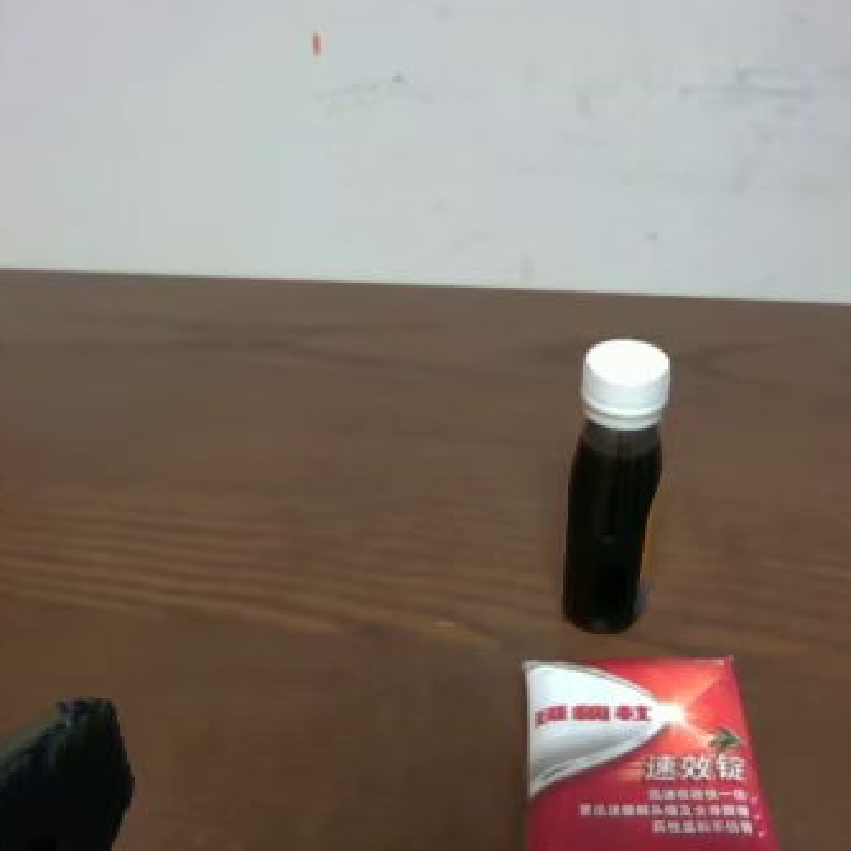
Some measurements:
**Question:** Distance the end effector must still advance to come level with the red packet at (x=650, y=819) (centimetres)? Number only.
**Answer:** 8.5

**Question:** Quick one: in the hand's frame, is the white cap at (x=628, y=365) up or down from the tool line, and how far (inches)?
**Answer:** down 1.1

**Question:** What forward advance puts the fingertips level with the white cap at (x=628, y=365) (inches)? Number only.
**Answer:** 7.6

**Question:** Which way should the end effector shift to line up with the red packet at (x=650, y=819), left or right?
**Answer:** right

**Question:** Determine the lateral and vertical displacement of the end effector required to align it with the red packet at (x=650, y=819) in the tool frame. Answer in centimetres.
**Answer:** right 4.1 and down 11.8

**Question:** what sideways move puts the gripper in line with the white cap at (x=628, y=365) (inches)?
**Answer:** right 1.7

